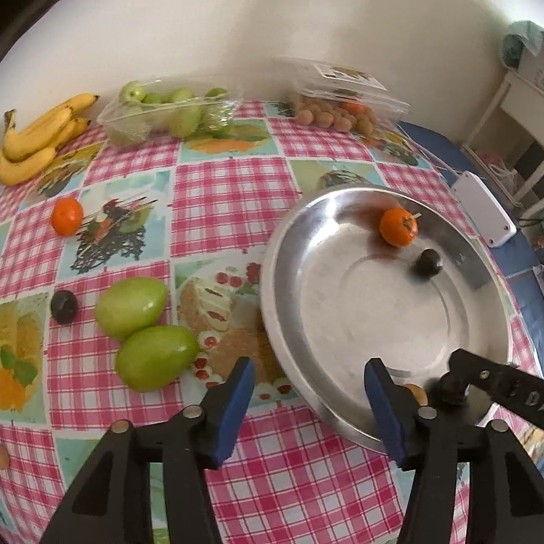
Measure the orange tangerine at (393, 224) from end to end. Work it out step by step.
Physical span ≈ 3.8 cm
Edge pixels: (380, 216), (415, 238)
Span in the image = √((415 − 380)² + (238 − 216)²) = 41 px
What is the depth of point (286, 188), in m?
0.245
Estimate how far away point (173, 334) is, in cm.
13.4
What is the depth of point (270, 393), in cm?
15.8
